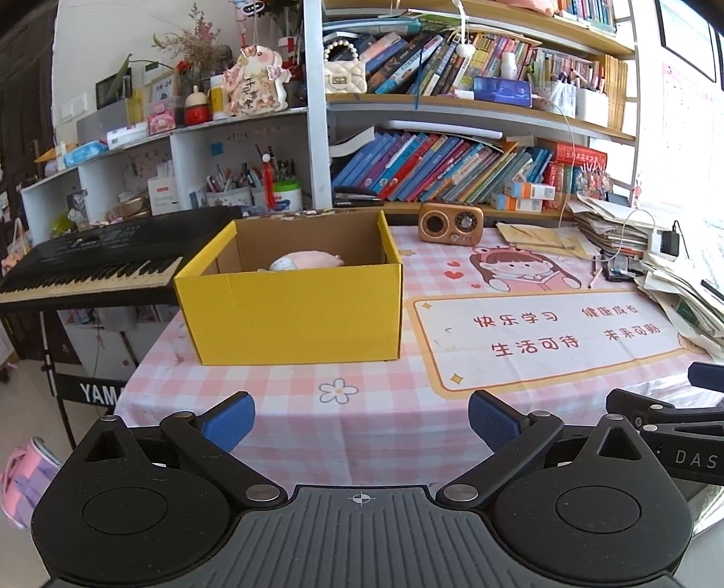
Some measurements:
**Question:** Pixel (182,215) — depth?
[A] 4.4 inches
[B] 30.4 inches
[C] 16.0 inches
[D] 8.4 inches
**Answer:** B

**Question:** whats closer to the camera pixel (84,197) or pixel (531,262)
[A] pixel (84,197)
[B] pixel (531,262)
**Answer:** B

**Question:** Looking at this photo, what's the depth of pixel (176,87)?
[A] 58.9 inches
[B] 29.9 inches
**Answer:** B

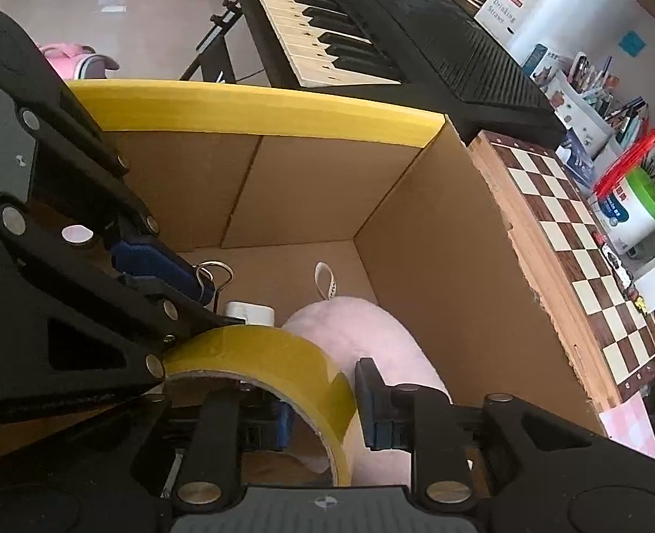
**Question:** Pixel (437,249) — depth?
[A] 6.1 inches
[B] 8.7 inches
[C] 2.9 inches
[D] 4.2 inches
**Answer:** B

**Question:** whats closer to the camera pixel (650,194) or pixel (132,90)
[A] pixel (132,90)
[B] pixel (650,194)
**Answer:** A

**Question:** Looking at this photo, what's the depth of pixel (478,215)?
[A] 7.8 inches
[B] 13.6 inches
**Answer:** A

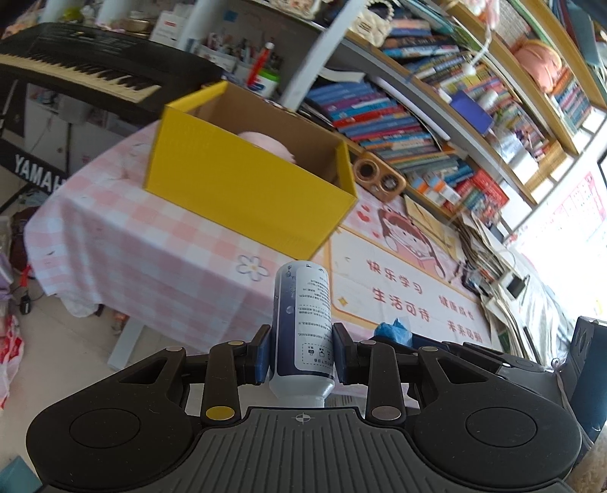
**Question:** Pixel (330,167) — depth?
[A] 34.0 inches
[B] 18.1 inches
[C] 9.7 inches
**Answer:** B

**Question:** whats closer to the camera pixel (195,203) or pixel (363,127)
[A] pixel (195,203)
[B] pixel (363,127)
**Answer:** A

**Question:** Looking at this photo, what's the depth of pixel (342,148)?
[A] 17.3 inches
[B] 5.2 inches
[C] 9.5 inches
**Answer:** A

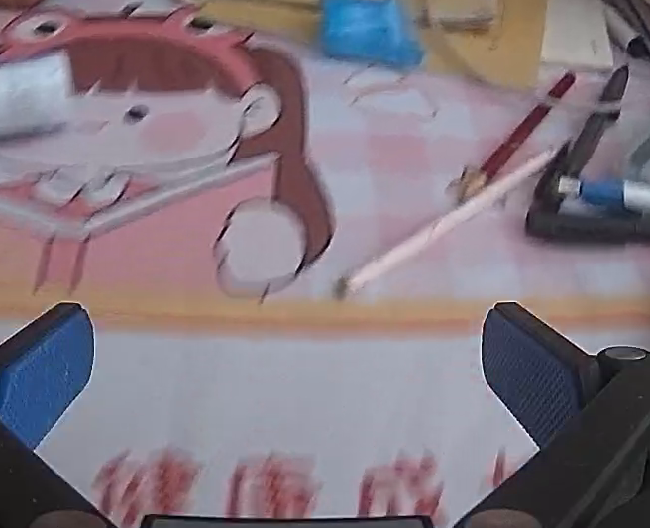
**Question:** Pixel (603,99) — depth?
[A] 14.0 inches
[B] 8.1 inches
**Answer:** A

**Question:** whats closer to the camera pixel (407,417) or pixel (353,8)
[A] pixel (353,8)
[B] pixel (407,417)
**Answer:** B

**Question:** Looking at this photo, what's the depth of pixel (483,470)?
[A] 8.7 inches
[B] 5.1 inches
[C] 15.0 inches
[D] 2.9 inches
**Answer:** A

